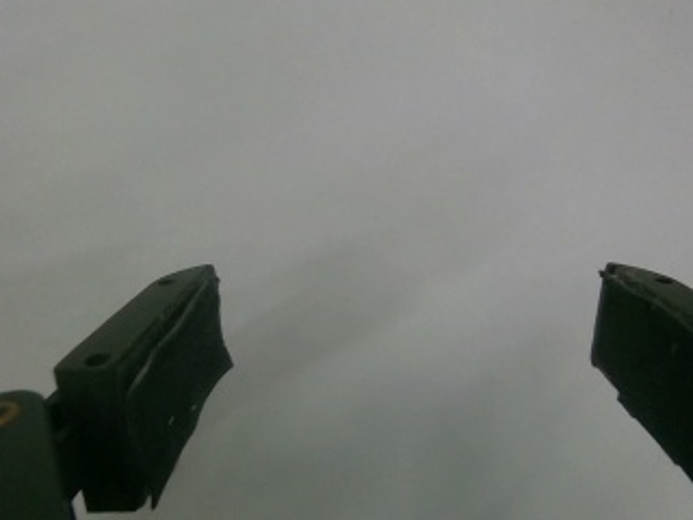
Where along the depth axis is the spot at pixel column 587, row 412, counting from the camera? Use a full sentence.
From where the picture was taken, the spot at pixel column 587, row 412 is about 14.7 cm away.

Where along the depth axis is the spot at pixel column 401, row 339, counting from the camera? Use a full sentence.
From where the picture was taken, the spot at pixel column 401, row 339 is about 14.2 cm away.

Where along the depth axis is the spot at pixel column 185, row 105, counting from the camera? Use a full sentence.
From where the picture was taken, the spot at pixel column 185, row 105 is about 14.8 cm away.

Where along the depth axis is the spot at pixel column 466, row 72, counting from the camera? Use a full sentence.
From where the picture was taken, the spot at pixel column 466, row 72 is about 17.3 cm away.

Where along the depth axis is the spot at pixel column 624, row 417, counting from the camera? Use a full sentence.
From where the picture was taken, the spot at pixel column 624, row 417 is about 14.9 cm away.

